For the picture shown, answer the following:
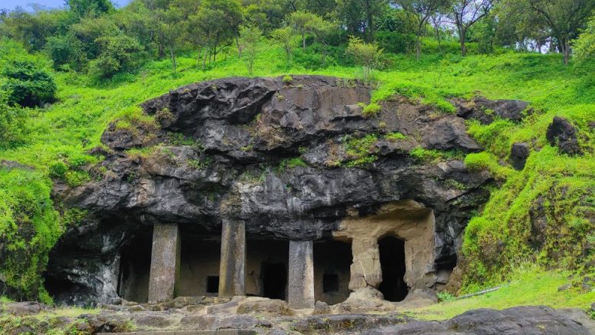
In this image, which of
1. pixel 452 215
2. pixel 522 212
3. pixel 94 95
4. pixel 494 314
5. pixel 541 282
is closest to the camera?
pixel 494 314

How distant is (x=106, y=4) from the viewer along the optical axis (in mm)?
41716

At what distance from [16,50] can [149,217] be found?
80.4 ft

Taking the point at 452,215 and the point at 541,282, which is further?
the point at 452,215

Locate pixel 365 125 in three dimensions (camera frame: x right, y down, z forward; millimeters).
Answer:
(2409, -1492, 19055)

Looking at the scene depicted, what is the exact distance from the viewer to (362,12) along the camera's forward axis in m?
30.7

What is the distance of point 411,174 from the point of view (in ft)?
60.3

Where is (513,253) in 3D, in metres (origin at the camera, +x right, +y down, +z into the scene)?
(5.57, 2.21, 13.93)

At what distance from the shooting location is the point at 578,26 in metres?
24.1

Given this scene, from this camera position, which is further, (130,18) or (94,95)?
(130,18)

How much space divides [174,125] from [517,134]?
12.0 metres

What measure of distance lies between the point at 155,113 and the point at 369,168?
8358 millimetres

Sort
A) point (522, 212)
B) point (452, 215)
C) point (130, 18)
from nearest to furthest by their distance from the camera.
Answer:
point (522, 212)
point (452, 215)
point (130, 18)

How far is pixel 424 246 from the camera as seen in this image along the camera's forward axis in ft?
63.1

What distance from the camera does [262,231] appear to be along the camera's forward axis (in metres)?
20.4

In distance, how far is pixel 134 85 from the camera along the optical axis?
28.6m

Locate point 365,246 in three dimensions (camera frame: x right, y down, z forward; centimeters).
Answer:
(250, 293, 1997)

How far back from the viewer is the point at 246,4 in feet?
127

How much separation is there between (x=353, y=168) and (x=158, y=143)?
23.9 feet

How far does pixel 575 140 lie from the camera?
14871 mm

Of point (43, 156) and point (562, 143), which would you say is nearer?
point (562, 143)

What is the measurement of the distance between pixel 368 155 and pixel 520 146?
482cm

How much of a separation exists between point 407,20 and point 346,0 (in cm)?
422
